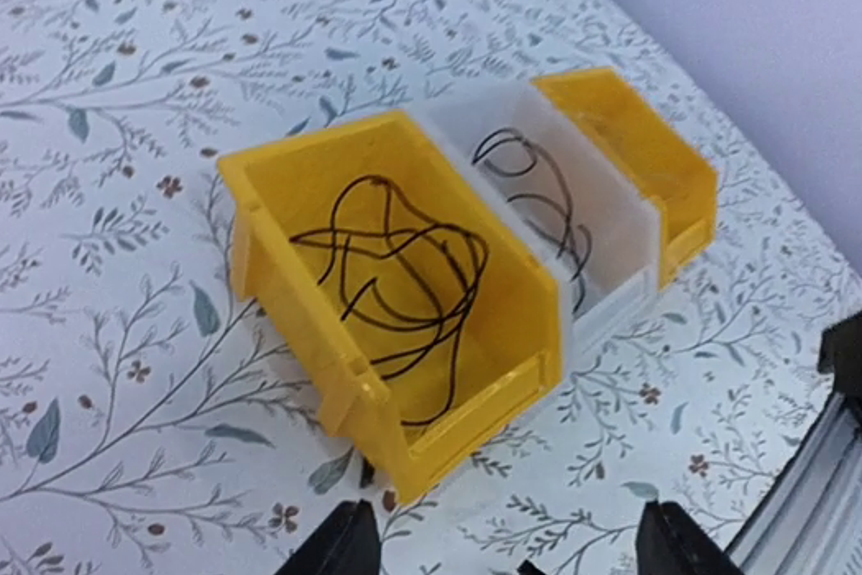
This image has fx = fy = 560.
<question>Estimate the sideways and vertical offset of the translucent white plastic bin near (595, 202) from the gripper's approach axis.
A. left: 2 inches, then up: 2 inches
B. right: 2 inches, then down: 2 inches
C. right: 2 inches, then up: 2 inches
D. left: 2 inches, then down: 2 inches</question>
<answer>B</answer>
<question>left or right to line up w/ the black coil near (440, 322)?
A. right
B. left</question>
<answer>B</answer>
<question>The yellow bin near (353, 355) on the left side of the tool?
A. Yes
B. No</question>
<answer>A</answer>
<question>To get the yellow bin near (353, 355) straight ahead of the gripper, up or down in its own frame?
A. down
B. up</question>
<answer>A</answer>
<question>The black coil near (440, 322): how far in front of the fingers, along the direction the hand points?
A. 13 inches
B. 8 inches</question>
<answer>B</answer>
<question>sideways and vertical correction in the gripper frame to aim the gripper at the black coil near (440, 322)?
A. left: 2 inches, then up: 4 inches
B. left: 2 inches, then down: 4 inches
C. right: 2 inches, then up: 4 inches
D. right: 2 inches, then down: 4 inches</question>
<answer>B</answer>
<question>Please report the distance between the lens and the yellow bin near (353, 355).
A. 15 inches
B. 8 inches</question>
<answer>B</answer>
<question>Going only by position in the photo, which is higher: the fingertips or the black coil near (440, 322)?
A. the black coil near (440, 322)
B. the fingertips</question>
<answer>A</answer>
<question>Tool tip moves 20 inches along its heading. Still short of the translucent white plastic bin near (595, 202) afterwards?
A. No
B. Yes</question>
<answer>A</answer>
